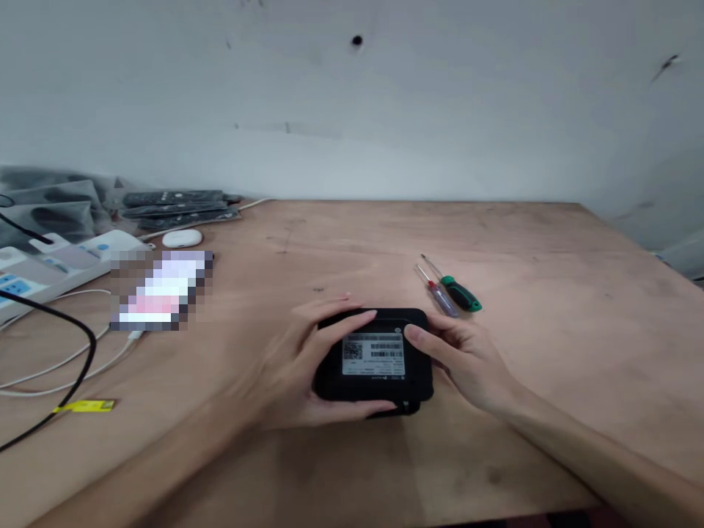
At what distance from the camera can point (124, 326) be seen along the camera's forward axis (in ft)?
1.020

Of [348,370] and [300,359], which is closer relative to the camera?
[300,359]

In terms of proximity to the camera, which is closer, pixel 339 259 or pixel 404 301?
pixel 404 301

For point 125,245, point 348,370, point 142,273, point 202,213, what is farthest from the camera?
point 202,213

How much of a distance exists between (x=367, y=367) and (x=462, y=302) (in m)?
0.206

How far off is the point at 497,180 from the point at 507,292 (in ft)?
1.201

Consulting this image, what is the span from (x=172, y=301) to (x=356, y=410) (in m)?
0.331

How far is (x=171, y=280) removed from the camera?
0.350m

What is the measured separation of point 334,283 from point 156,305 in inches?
10.28

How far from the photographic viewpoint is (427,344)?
201mm

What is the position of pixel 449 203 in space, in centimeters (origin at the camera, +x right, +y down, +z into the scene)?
(23.6, -19.4, 55.8)

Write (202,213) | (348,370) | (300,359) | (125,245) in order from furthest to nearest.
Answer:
(202,213), (125,245), (348,370), (300,359)

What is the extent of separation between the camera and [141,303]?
32.4 centimetres

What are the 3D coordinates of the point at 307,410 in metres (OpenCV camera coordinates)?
(-0.038, 0.165, 0.196)

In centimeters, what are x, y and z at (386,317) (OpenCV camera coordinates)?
(3.5, 6.9, 22.6)

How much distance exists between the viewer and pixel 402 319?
0.224 metres

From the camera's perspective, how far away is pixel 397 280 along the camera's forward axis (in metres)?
0.380

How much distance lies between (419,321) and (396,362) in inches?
2.12

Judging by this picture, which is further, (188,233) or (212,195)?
(212,195)

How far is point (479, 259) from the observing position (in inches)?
16.65

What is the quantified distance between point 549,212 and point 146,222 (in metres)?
0.870

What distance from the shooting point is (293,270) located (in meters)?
0.384

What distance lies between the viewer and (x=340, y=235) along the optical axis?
0.451m
